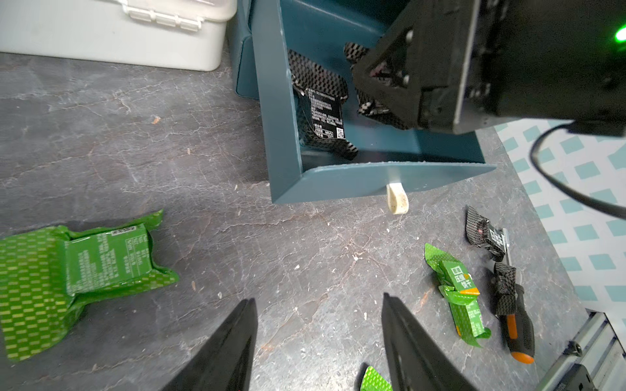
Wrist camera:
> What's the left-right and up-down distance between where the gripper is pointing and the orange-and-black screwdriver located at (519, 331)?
Right by 27.3 centimeters; down by 20.3 centimeters
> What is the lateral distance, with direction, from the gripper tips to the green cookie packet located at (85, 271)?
Left by 14.7 centimeters
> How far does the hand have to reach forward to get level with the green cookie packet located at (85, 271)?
4.0 centimeters
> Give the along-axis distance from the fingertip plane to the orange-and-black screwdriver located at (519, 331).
11.8 centimeters
